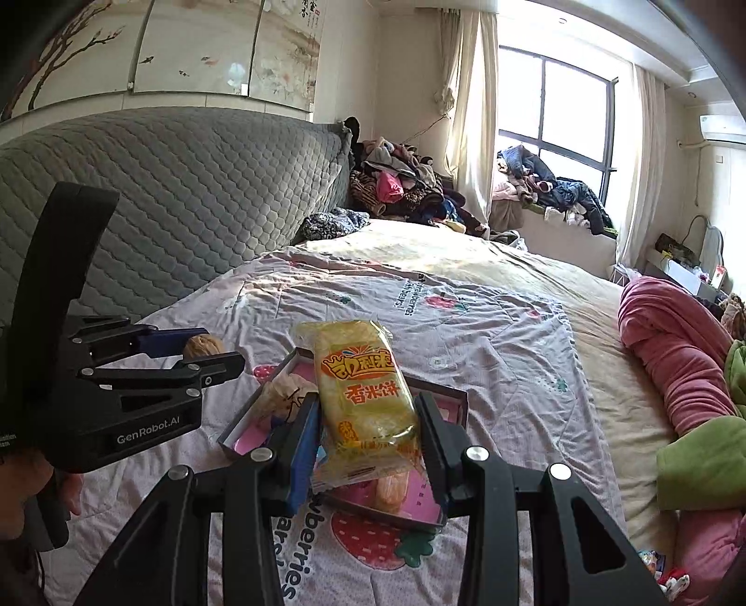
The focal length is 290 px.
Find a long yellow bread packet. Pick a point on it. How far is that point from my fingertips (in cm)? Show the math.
Where the fingertips would meet: pixel (373, 404), depth ~ 12.9 cm
Long yellow bread packet: pixel (369, 440), depth ~ 9.7 cm
Forward = object depth - fingertip depth = 9.7 - 12.9 = -3.2 cm
Right of the fingertips ~ -0.2 cm
Down from the fingertips ~ 0.5 cm
Total distance = sqrt(forward**2 + right**2 + down**2) = sqrt((-3.2)**2 + (-0.2)**2 + 0.5**2) = 3.2 cm
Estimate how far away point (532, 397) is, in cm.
45.4
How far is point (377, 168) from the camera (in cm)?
168.7
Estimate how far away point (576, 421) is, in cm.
40.0
